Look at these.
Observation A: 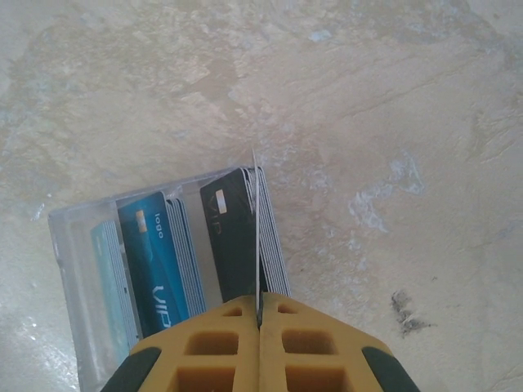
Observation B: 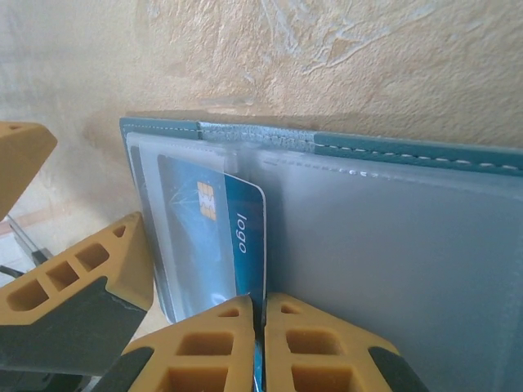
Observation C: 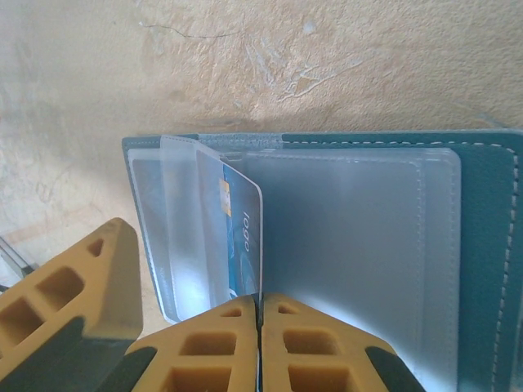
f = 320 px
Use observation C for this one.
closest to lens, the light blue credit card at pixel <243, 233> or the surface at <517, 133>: The surface at <517, 133>.
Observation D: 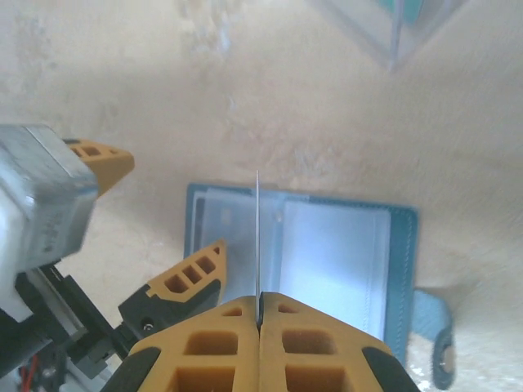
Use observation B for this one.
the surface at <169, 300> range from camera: 146 mm.
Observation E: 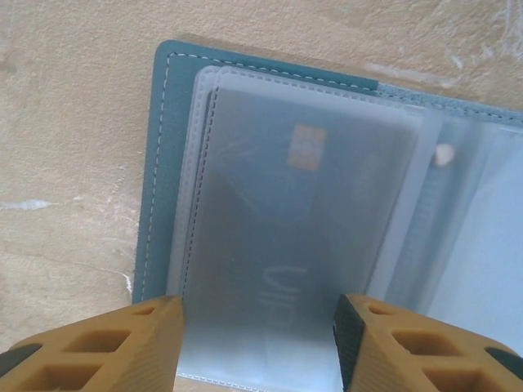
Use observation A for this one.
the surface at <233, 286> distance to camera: 141 mm.
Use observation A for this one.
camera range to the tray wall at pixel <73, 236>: 198 mm.
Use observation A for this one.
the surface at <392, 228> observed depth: 216 mm.
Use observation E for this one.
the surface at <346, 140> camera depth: 86 mm.
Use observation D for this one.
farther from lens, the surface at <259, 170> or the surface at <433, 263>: The surface at <259, 170>.
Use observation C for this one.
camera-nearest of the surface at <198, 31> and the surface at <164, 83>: The surface at <198, 31>.
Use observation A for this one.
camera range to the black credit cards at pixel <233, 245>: 140 mm.
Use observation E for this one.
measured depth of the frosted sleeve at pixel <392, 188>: 90 mm.
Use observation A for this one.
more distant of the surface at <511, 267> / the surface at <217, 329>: The surface at <511, 267>.
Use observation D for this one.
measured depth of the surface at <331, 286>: 184 mm.
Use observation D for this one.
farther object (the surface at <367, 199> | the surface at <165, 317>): The surface at <367, 199>.
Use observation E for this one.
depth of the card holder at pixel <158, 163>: 92 mm.
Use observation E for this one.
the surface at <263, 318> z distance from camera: 99 mm.
